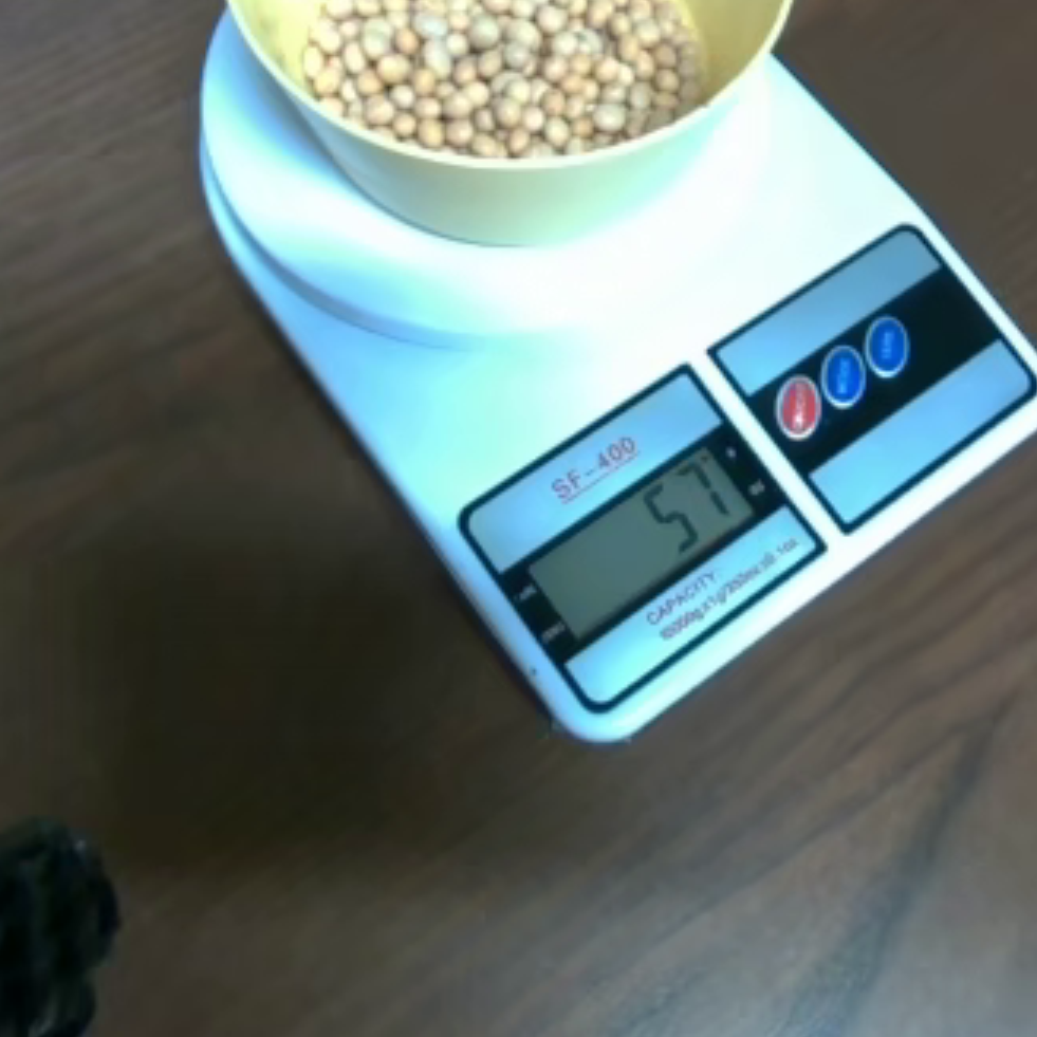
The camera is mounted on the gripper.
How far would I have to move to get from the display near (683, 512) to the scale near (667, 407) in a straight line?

That's roughly 2.6 cm.

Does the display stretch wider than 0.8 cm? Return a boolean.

true

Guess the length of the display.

Approximately 5.1 cm.

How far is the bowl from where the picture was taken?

Depth: 20.6 cm.

